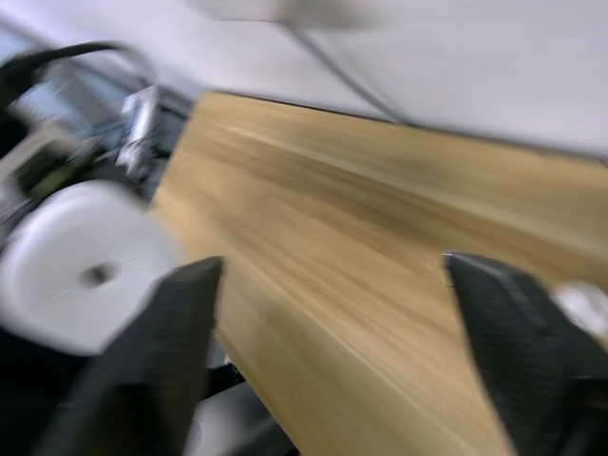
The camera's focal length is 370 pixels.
I want to know how far point (297, 38) is from the camera. [centimeters] A rough figure will do. Write numbers in words.
thirty centimetres
Tell me by how much point (30, 133) is farther from the camera than point (121, 335). [centimeters] A rough figure will do. Write numbers in words.
thirteen centimetres
Do you think point (442, 424) or point (294, 266) is closer to the camera?
point (442, 424)
What's the camera's distance to point (46, 145)? [centimeters] A rough figure will do. Write numbers in words.
twenty-one centimetres
What distance is point (134, 207) from the camera at? [centimeters] A rough figure will do. Write numbers in words.
thirteen centimetres
How far apart, point to point, are point (121, 335) and point (294, 266)? [centimeters] A rough figure will do. Write numbers in words.
thirty centimetres
Quick check: how far is point (442, 424) from point (46, 145)? [centimeters] A rough figure will do. Write numbers in words.
thirty centimetres
